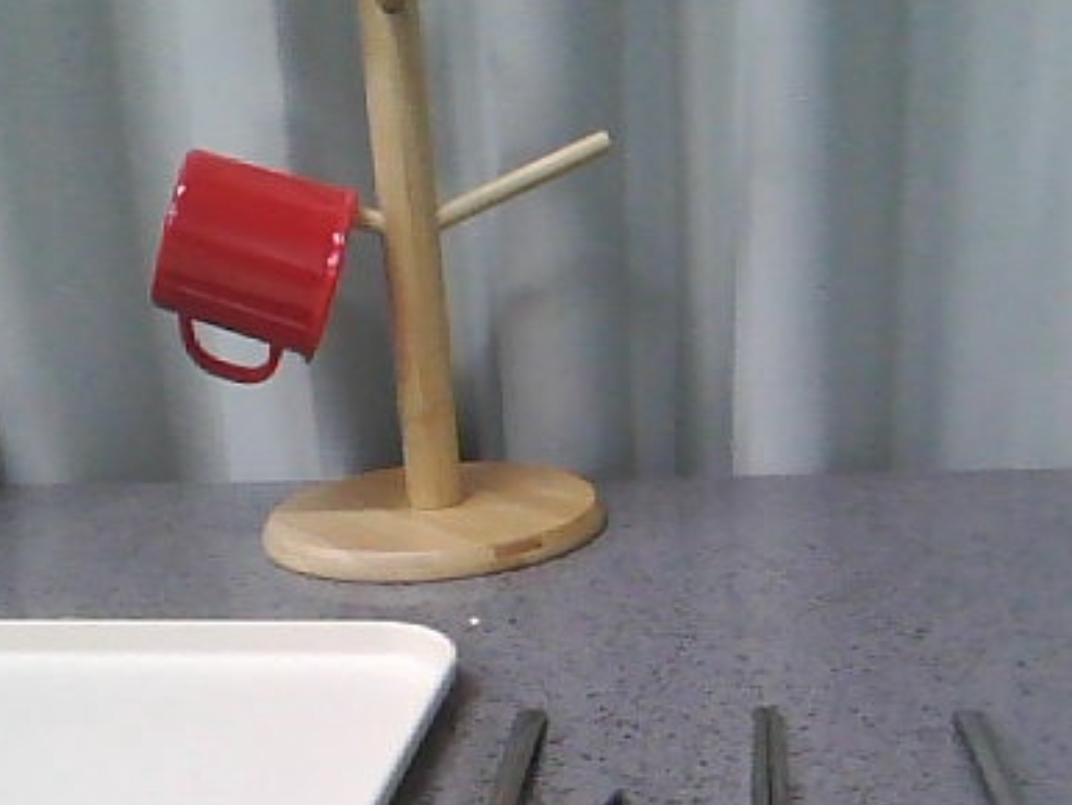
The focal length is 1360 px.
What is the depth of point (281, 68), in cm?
62.8
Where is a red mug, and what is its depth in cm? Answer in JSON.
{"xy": [248, 259], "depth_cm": 52.1}
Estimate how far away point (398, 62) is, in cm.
54.1
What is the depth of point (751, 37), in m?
0.611
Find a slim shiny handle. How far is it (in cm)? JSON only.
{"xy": [970, 723], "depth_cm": 39.4}
